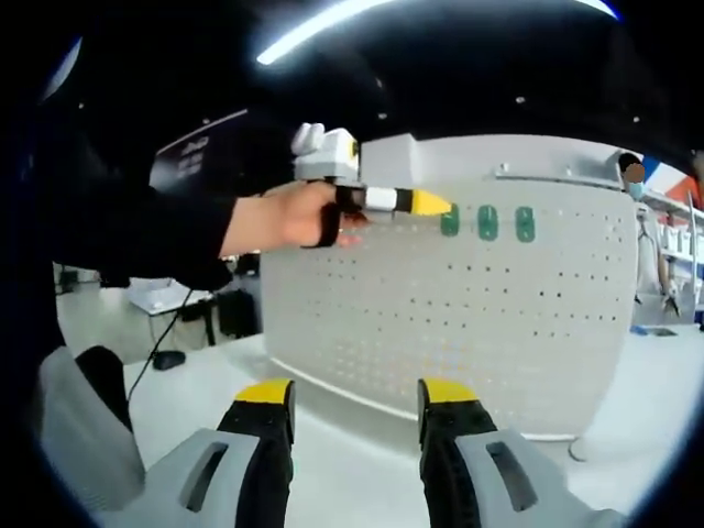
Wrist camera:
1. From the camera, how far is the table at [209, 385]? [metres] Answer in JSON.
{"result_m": 0.368}
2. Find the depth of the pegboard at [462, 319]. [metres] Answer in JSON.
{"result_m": 0.283}
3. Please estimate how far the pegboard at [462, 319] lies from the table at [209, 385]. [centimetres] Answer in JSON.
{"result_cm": 48.3}
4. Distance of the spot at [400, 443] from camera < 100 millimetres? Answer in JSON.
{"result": false}
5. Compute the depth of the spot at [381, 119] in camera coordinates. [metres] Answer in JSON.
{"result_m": 2.367}
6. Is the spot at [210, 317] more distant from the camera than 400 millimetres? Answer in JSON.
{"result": true}
